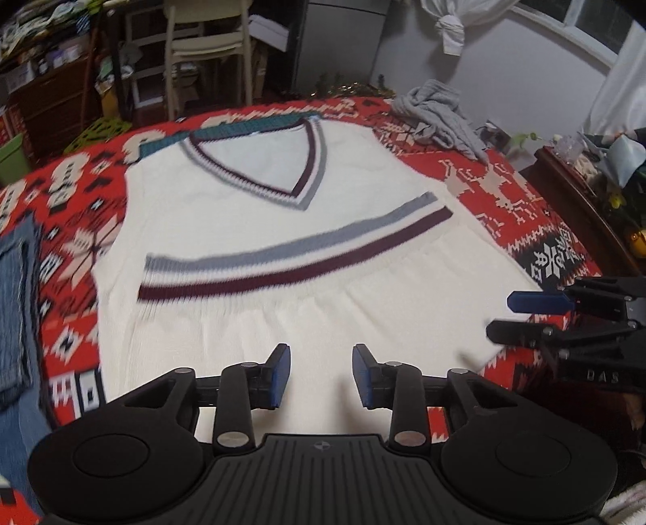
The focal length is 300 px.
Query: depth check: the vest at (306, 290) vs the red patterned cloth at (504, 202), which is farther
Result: red patterned cloth
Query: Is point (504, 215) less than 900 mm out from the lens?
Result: Yes
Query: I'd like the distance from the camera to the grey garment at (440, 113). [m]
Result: 0.46
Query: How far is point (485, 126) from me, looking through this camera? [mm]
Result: 1106
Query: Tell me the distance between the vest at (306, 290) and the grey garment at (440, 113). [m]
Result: 0.44
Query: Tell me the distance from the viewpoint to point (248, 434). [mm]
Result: 61
